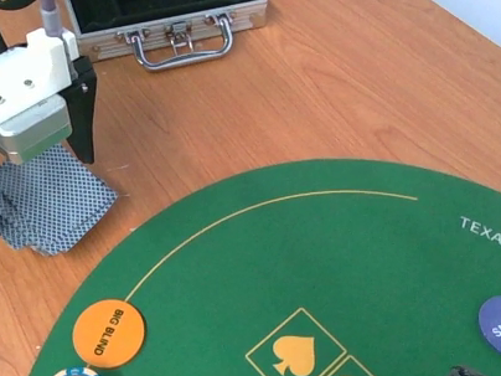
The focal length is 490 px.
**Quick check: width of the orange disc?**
It's about 48 mm across.

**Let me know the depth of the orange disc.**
Roughly 329 mm.

